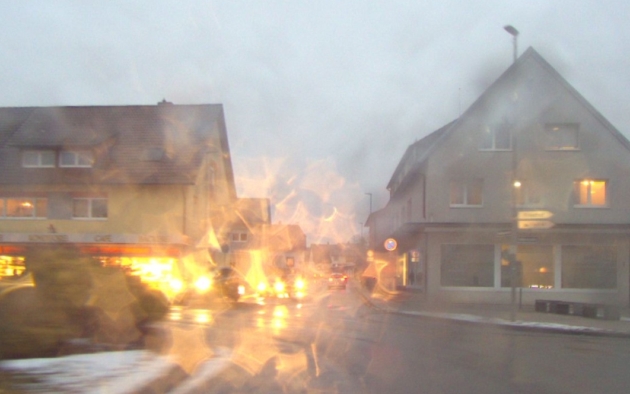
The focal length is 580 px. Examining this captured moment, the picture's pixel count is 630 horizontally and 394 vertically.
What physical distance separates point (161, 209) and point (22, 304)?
2589cm

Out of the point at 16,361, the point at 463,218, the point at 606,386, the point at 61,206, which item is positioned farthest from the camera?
the point at 61,206

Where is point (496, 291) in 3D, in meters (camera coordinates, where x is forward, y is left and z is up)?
(29.97, -9.29, -4.69)

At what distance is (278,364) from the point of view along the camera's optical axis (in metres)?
7.88

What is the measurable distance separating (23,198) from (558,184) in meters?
29.0

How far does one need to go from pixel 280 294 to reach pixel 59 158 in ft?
49.7

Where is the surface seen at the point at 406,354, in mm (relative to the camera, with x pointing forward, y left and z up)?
(9730, -1550, -2557)

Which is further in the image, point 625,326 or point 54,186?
point 54,186

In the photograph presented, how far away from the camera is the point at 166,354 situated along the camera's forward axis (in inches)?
292

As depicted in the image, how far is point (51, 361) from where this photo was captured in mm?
6001

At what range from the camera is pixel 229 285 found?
23.2 meters

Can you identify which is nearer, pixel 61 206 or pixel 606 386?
pixel 606 386

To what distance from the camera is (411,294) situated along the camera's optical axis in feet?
100

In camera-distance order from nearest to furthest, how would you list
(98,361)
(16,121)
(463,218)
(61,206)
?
1. (98,361)
2. (463,218)
3. (61,206)
4. (16,121)

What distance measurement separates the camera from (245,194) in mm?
66283

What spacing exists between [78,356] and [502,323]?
12372 millimetres

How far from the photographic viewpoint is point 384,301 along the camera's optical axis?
27.5 metres

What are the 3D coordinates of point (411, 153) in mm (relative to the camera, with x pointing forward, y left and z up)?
(36843, -5946, 2481)

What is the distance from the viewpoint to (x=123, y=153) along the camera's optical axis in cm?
3394

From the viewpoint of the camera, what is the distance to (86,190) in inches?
1281

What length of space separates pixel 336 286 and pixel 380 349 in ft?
150

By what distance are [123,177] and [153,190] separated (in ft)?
5.87

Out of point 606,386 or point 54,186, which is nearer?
point 606,386
